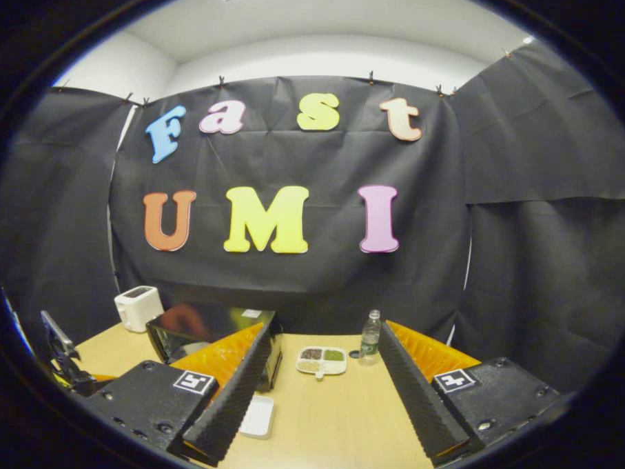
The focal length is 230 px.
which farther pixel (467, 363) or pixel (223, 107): pixel (223, 107)
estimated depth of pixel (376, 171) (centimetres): 84.0
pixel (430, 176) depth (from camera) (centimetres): 82.4
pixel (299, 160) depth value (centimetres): 85.2
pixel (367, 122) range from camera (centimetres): 83.2
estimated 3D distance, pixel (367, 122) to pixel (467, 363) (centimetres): 99.7
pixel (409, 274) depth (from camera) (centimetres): 83.6
